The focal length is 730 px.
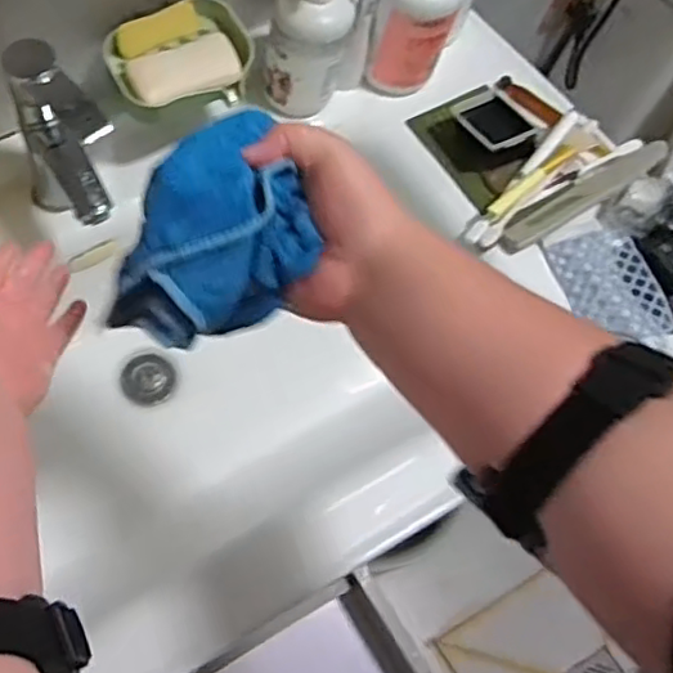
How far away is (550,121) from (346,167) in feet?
1.598

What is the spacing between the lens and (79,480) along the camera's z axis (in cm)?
70.3

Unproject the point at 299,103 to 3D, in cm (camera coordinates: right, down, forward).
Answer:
(-4.3, -23.5, 73.3)

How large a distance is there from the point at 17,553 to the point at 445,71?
26.97 inches

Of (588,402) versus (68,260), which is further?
(68,260)

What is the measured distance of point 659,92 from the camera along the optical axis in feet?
3.775

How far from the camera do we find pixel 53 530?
666 mm

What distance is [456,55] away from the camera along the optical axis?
0.813 meters

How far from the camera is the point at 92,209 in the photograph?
0.547 metres

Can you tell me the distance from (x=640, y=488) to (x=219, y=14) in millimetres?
558

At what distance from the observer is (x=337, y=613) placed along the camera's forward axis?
784mm

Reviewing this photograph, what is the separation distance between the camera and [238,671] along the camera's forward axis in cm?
74.4

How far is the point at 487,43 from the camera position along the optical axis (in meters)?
0.832

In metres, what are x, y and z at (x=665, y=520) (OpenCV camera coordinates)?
(0.106, 0.062, 0.281)

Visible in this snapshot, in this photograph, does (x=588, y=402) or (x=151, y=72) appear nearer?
(x=588, y=402)

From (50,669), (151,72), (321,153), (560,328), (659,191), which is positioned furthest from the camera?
(659,191)

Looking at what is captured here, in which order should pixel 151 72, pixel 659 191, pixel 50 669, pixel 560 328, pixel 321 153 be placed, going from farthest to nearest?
pixel 659 191, pixel 151 72, pixel 321 153, pixel 560 328, pixel 50 669

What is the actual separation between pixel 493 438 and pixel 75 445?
519mm

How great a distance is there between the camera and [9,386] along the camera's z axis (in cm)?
35.9

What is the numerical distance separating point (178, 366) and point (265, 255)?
431 mm

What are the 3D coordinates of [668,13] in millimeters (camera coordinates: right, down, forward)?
(427, -437, 1083)

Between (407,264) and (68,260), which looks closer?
(407,264)

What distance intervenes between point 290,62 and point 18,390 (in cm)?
45.7
